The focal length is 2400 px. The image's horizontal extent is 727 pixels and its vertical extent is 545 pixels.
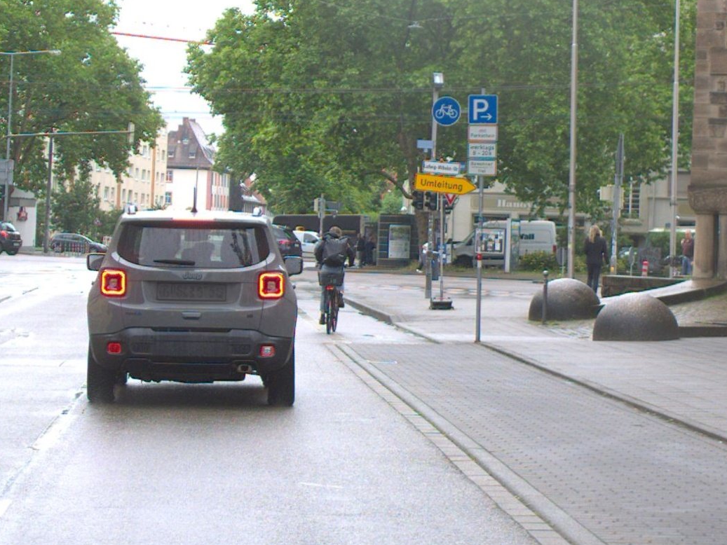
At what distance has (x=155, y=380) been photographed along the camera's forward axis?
20.7m

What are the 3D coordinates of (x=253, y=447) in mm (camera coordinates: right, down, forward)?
(-755, 1193, 16516)

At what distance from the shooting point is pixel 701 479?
15127mm

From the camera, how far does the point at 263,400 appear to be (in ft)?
68.7

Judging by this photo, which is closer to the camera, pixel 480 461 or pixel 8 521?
pixel 8 521

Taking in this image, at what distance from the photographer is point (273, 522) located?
12.4m

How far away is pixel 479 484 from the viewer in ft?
47.1

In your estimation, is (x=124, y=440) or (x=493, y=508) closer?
(x=493, y=508)

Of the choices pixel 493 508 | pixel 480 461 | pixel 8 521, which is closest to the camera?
pixel 8 521

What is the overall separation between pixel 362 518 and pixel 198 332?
716 centimetres

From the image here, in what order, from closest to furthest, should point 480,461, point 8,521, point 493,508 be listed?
point 8,521 → point 493,508 → point 480,461

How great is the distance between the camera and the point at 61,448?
16033 mm

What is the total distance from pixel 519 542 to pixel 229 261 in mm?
8379

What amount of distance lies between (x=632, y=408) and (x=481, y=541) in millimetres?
9969

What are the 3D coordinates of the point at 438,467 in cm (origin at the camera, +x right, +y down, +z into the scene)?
(48, 124, 1534)

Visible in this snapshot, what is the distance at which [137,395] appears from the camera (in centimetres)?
2028

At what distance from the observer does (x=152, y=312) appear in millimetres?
19697

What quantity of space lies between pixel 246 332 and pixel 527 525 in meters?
7.51

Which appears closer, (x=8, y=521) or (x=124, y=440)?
(x=8, y=521)

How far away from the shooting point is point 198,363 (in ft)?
64.8

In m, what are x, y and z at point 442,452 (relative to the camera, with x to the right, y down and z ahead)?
(0.54, 1.24, 16.77)

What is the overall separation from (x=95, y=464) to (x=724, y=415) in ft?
22.2

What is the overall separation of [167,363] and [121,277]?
2.64 ft
